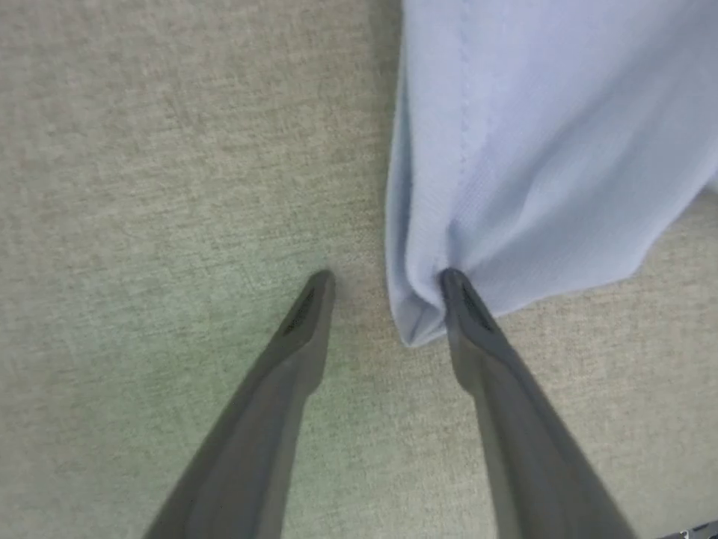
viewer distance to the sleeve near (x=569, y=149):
8 centimeters.
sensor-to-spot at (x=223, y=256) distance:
9 centimeters.
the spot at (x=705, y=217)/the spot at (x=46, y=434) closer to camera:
The spot at (x=705, y=217).
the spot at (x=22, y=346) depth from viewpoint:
10 centimeters.
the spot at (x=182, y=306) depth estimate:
9 centimeters.
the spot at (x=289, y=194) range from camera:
8 centimeters.
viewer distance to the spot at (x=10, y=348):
10 centimeters.
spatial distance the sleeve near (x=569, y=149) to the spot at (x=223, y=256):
9 centimeters.
